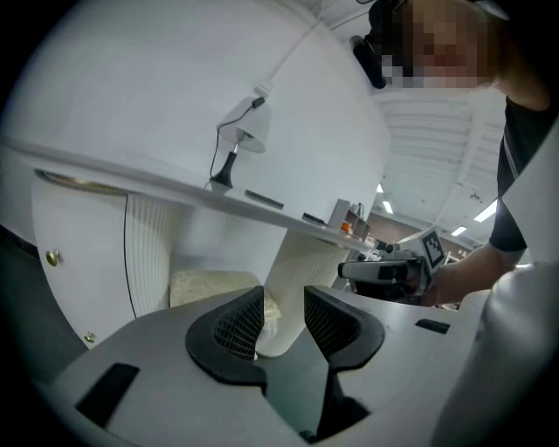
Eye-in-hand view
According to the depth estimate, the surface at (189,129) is 0.461 m from the camera.
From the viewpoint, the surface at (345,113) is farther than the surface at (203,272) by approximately 0.456 m.
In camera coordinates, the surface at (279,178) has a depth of 0.796 m.
